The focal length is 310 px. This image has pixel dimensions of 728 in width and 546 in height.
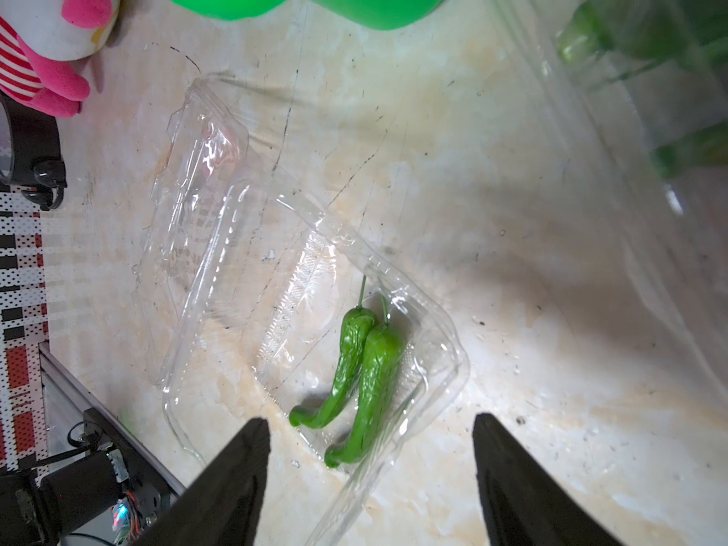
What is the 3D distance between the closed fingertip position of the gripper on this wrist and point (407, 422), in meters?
0.087

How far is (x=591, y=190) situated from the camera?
0.122 metres

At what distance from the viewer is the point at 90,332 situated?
40.9 cm

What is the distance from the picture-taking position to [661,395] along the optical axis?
0.117 m

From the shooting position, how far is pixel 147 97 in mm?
281

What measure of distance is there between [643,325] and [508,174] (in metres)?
0.076

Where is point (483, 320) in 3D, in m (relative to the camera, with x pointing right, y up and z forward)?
(0.058, -0.021, 0.148)

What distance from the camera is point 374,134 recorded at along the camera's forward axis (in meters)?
0.167

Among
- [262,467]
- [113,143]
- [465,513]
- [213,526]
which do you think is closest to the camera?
[213,526]

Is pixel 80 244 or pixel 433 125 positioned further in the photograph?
pixel 80 244

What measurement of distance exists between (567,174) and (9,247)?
0.734 m

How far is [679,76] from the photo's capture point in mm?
105

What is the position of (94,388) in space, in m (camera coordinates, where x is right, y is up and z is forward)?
(-0.370, -0.148, 0.424)

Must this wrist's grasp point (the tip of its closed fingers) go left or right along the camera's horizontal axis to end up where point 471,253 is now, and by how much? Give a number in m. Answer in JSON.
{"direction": "right", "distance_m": 0.051}

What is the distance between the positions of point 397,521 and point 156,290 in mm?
285

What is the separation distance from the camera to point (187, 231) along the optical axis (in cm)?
26.7

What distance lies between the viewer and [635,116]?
0.112m

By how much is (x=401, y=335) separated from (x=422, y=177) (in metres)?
0.080

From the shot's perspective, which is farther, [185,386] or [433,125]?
[185,386]

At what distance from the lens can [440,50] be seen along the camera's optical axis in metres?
0.145

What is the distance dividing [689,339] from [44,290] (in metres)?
0.787

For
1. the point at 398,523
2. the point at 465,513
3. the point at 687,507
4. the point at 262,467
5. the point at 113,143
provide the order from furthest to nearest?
the point at 113,143, the point at 398,523, the point at 465,513, the point at 687,507, the point at 262,467

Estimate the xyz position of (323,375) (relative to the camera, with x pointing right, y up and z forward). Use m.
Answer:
(-0.026, -0.062, 0.202)

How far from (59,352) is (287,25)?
590 millimetres

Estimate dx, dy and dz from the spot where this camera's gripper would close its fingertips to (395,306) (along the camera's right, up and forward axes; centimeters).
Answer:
(1.6, 3.2, 7.5)

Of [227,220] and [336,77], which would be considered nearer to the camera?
[336,77]

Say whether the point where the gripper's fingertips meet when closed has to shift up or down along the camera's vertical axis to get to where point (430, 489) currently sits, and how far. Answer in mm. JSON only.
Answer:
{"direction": "down", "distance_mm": 63}
